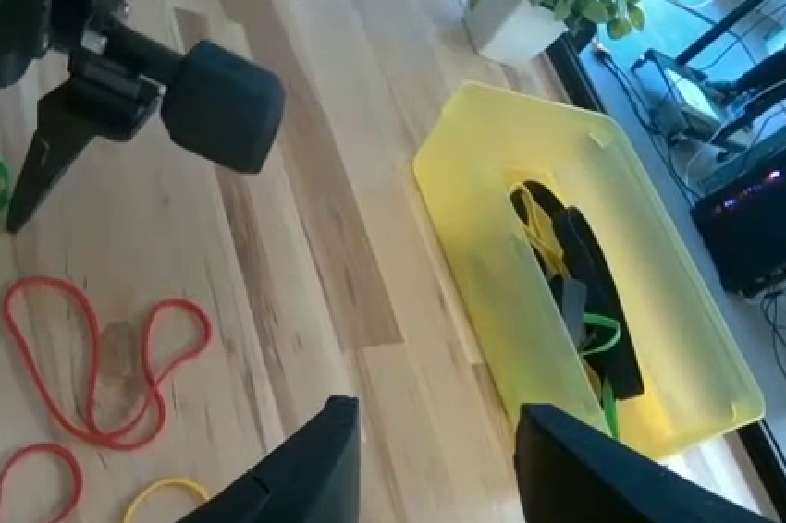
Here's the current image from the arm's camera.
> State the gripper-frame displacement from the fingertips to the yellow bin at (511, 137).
It needs 78 millimeters right, 23 millimeters up and 370 millimeters forward.
